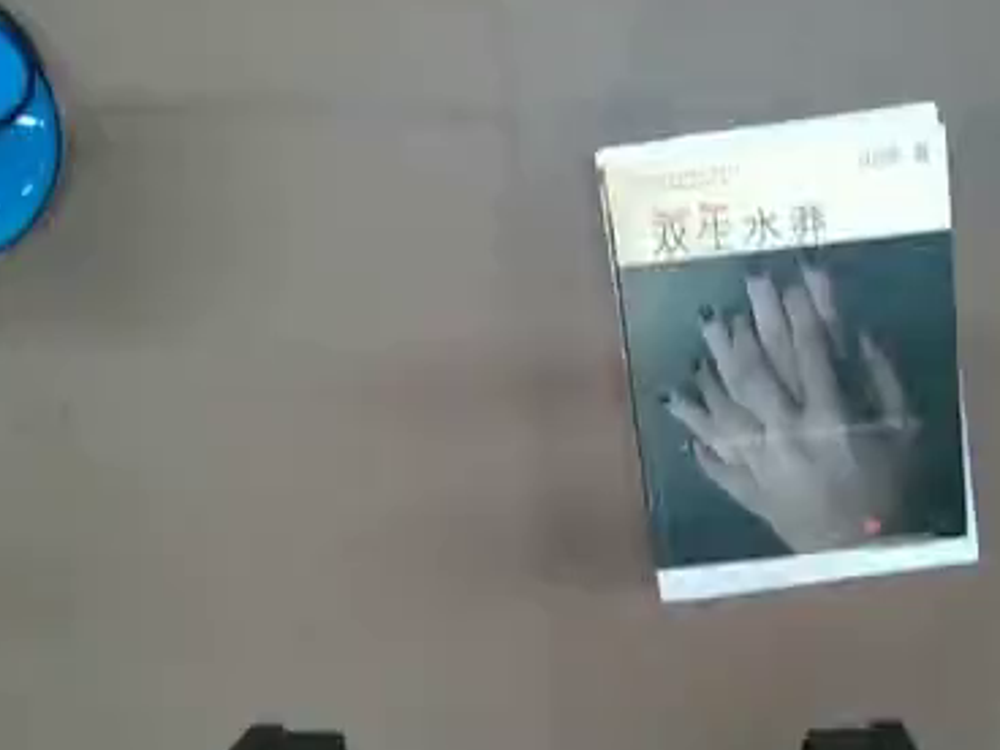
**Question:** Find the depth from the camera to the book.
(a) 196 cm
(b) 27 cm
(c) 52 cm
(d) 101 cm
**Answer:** (c) 52 cm

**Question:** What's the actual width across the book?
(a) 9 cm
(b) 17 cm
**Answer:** (b) 17 cm

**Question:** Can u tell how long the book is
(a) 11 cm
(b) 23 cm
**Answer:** (b) 23 cm

